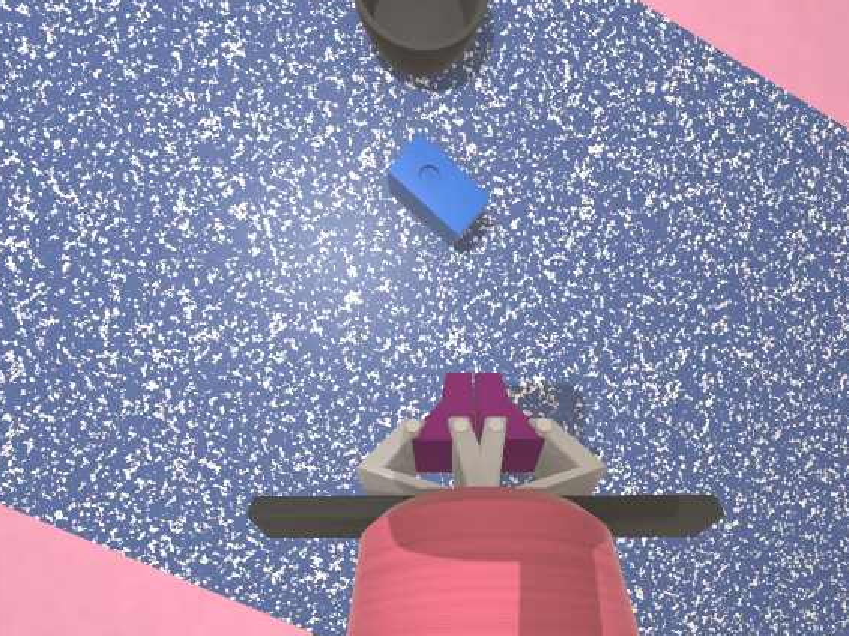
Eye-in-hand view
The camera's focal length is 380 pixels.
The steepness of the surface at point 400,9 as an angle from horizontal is 0 degrees.
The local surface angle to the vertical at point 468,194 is 90 degrees.
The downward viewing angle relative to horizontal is 88 degrees.
